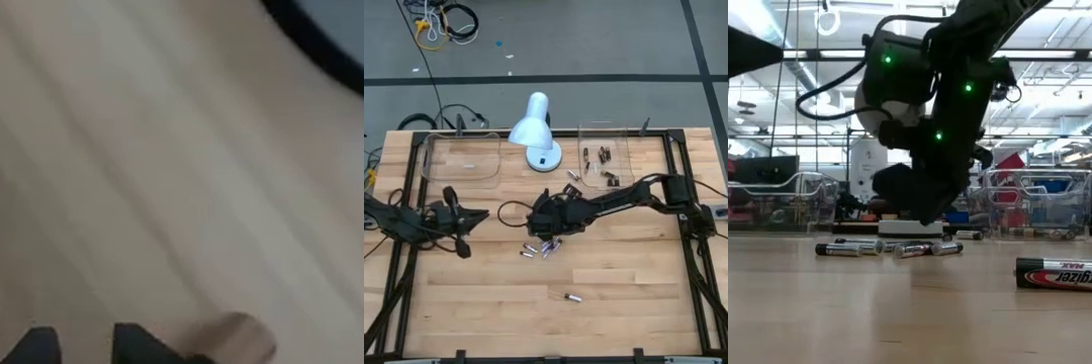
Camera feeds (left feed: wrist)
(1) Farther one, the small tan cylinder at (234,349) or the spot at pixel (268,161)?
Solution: the spot at pixel (268,161)
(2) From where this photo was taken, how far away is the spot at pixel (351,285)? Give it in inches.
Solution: approx. 7.6 inches
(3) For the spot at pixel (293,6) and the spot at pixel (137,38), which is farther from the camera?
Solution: the spot at pixel (293,6)
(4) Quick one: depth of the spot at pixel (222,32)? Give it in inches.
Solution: approx. 7.7 inches
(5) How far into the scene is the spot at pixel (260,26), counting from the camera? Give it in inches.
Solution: approx. 8.1 inches
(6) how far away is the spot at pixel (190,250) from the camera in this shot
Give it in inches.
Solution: approx. 6.5 inches
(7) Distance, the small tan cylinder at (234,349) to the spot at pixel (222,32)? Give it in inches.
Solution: approx. 3.5 inches
